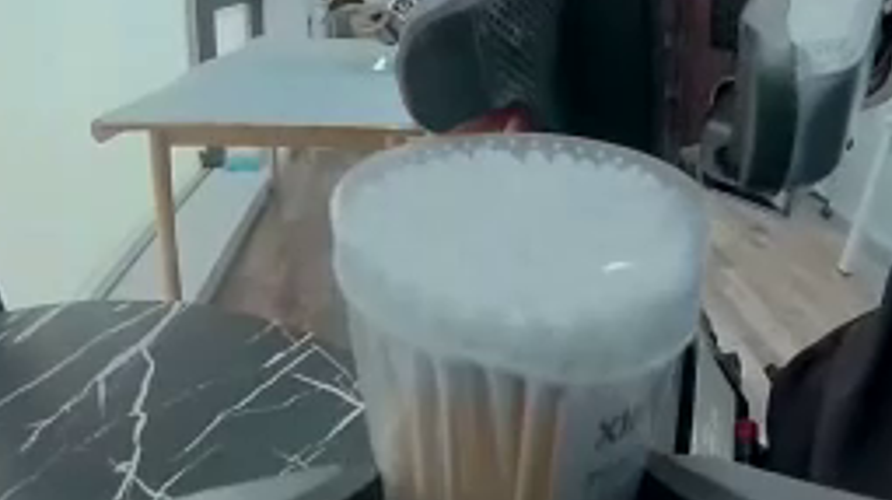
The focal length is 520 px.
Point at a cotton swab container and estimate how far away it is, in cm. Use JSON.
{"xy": [522, 277], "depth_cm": 8.0}
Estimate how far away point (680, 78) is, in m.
0.172
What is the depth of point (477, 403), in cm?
7.9
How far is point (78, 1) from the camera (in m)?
1.239
